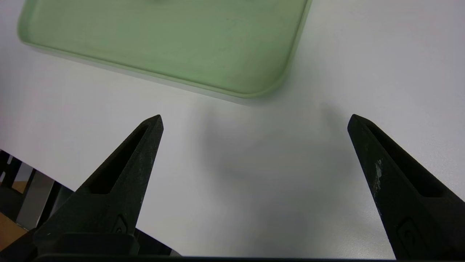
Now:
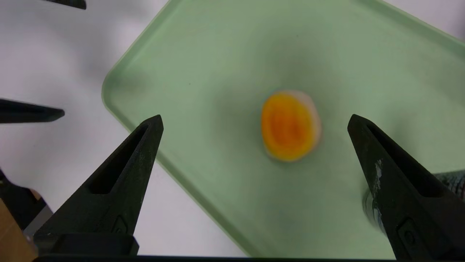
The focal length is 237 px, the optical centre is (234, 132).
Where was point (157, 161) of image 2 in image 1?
[72, 60]
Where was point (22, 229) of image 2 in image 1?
[14, 219]
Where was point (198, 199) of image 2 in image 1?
[110, 66]
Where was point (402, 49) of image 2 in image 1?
out of view
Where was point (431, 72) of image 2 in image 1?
out of view
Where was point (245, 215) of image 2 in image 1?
[150, 56]
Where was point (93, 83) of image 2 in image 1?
[13, 40]
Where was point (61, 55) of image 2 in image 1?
out of view
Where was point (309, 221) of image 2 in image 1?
[199, 27]
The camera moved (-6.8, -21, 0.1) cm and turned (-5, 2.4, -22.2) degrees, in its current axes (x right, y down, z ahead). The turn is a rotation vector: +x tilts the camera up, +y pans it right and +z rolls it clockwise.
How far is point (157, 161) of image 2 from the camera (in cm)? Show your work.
In image 1: (72, 60)
Lens distortion: small
Without the rotation = (72, 60) rotated by (5, -2.4, 22.2) degrees = (96, -28)
Parallax in y = -28 - 161 = -189 px
Pixels from centre = -28 - 132 = -160 px
Depth = (focal length * move down - pixels from centre * move ahead) / parallax = (237 * (-21) - (-160) * 0.1) / (-189) = (-4977 - (-16)) / (-189) = -4961 / (-189) = 26.2 cm
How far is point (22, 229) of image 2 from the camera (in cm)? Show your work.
In image 1: (14, 219)
Lens distortion: small
Without the rotation = (14, 219) rotated by (5, -2.4, 22.2) degrees = (-16, 107)
Parallax in y = 107 - 229 = -122 px
Pixels from centre = 107 - 132 = -25 px
Depth = (focal length * move down - pixels from centre * move ahead) / parallax = (237 * (-21) - (-25) * 0.1) / (-122) = (-4977 - (-2.5)) / (-122) = -4974.5 / (-122) = 40.8 cm
